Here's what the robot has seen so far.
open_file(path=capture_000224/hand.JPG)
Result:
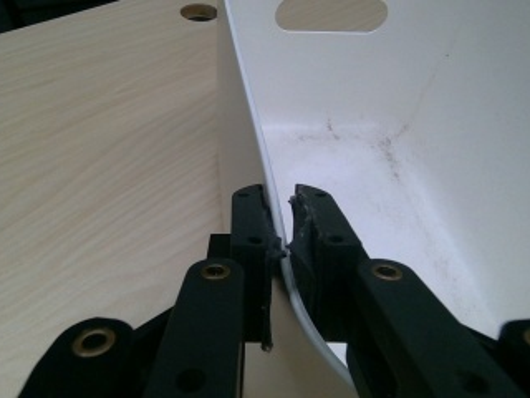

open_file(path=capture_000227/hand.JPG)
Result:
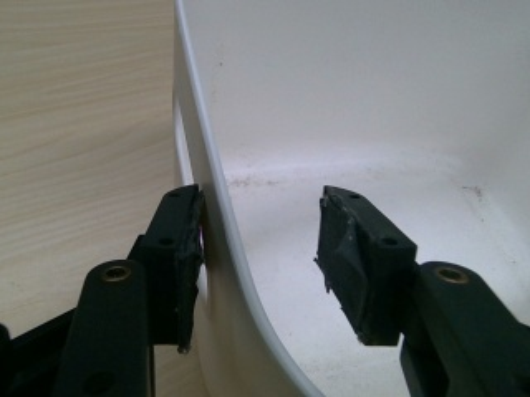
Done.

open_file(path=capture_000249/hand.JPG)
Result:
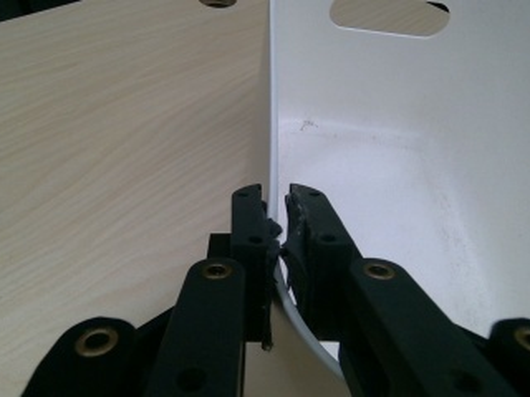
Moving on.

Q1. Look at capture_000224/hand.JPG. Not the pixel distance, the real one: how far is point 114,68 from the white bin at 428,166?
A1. 315 millimetres

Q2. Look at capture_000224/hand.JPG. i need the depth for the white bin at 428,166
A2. 303 millimetres

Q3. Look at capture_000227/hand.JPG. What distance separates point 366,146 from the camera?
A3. 283 millimetres

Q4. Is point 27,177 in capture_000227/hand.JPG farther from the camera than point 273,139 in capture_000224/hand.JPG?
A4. No

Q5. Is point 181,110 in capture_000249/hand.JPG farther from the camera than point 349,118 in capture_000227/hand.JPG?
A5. Yes

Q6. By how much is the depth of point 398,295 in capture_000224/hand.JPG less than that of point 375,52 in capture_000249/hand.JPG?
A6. 221 millimetres

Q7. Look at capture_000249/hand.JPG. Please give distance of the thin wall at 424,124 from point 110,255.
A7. 271 millimetres

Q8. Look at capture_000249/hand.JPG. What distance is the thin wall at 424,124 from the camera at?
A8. 313 millimetres

